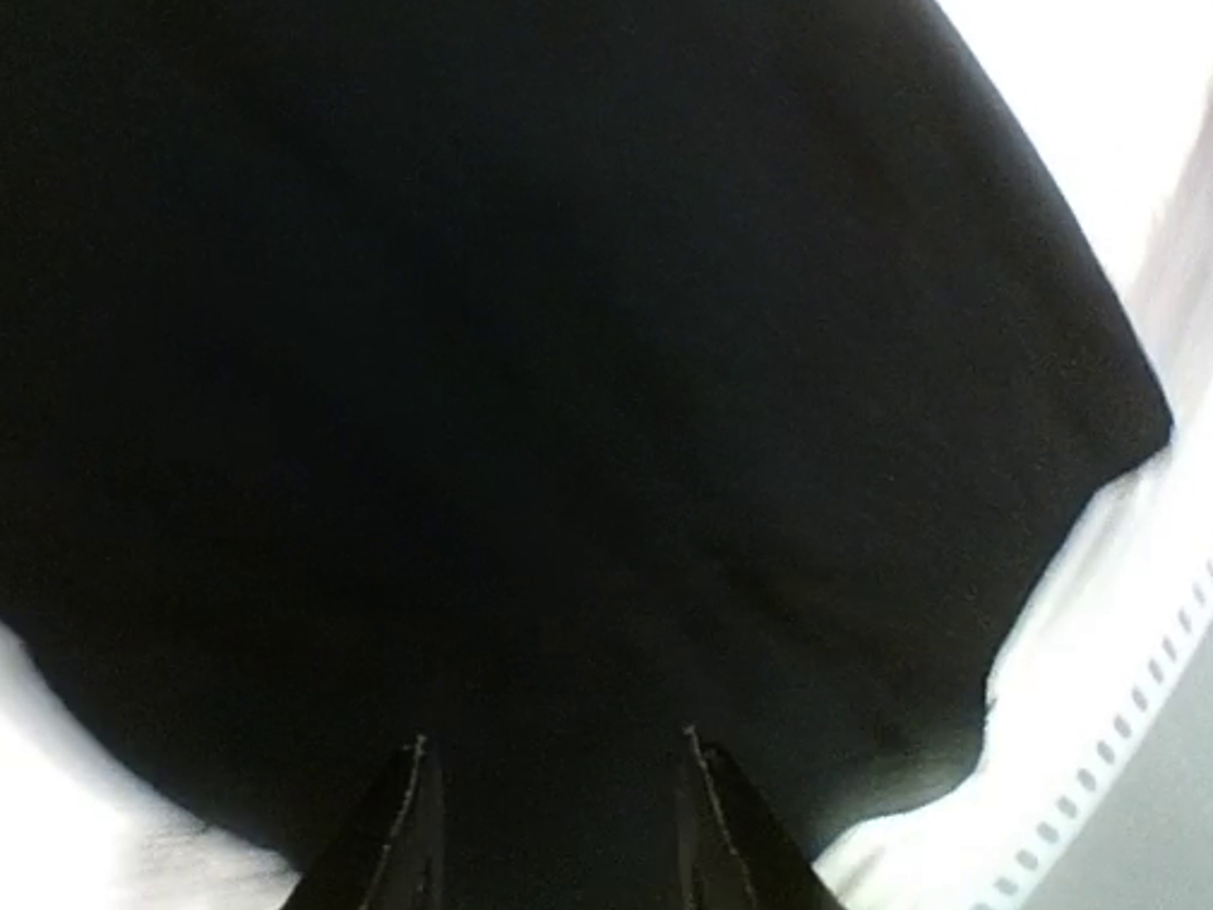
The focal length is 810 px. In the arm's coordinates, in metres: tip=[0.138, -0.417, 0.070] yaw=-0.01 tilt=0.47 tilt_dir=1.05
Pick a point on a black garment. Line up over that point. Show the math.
Black garment: at (419, 250)
Where the gripper would land: (487, 633)
Offset right in the image: about -0.011 m
Offset up in the image: about 0.073 m
Image right, in the arm's axes = (cos(yaw), sin(yaw)) = (cos(-0.01), sin(-0.01)) = (1.000, -0.010)
Image up, in the arm's axes = (-sin(yaw), cos(yaw)) = (0.010, 1.000)
Move = offset right * image right + offset up * image up = -0.011 * (1.000, -0.010) + 0.073 * (0.010, 1.000) = (-0.010, 0.073) m
Target = tip + move = (0.138, -0.417) + (-0.010, 0.073) = (0.128, -0.344) m
Length of the move = sqrt((-0.010)^2 + 0.073^2) = 0.074 m
Lined up before the move (within 0.02 m)? 0.074 >= 0.02, so no
